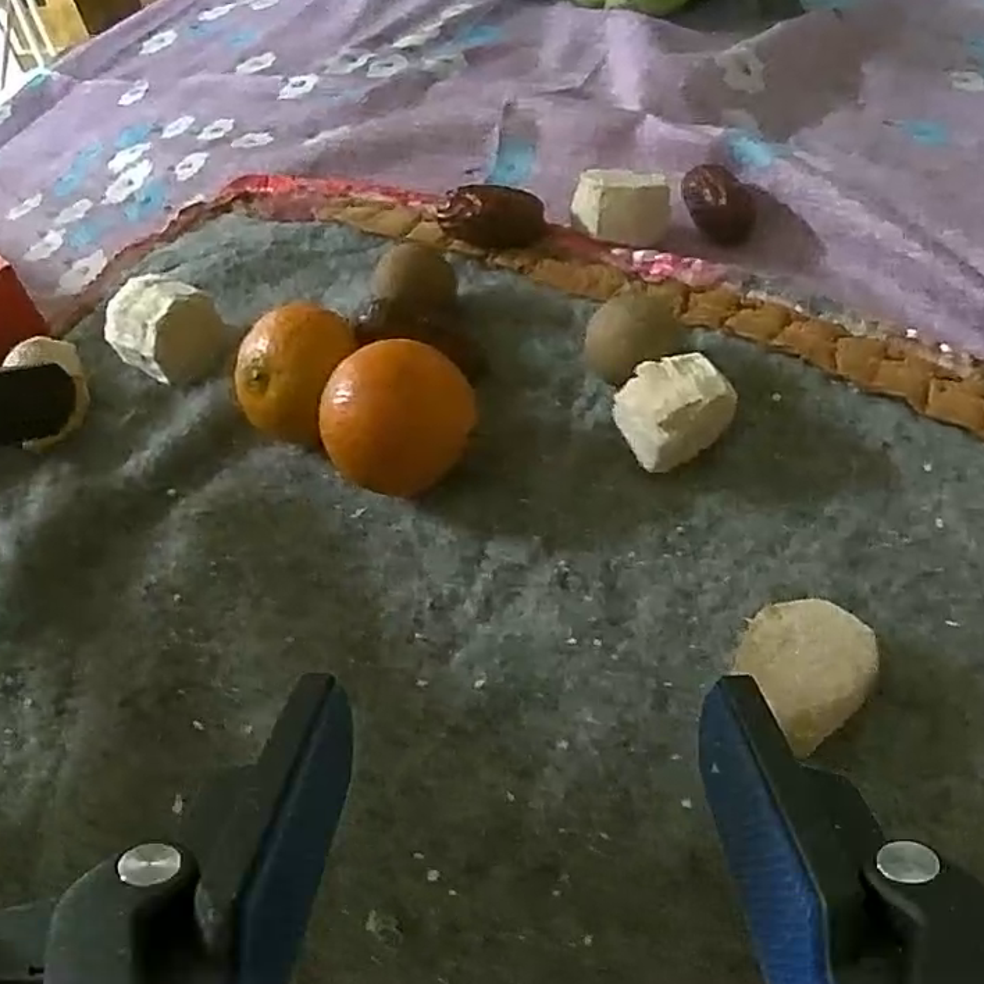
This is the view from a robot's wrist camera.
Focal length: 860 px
the purple flowered cloth distance to camera - 10 inches
depth of the orange seen at [400, 406] - 7 inches
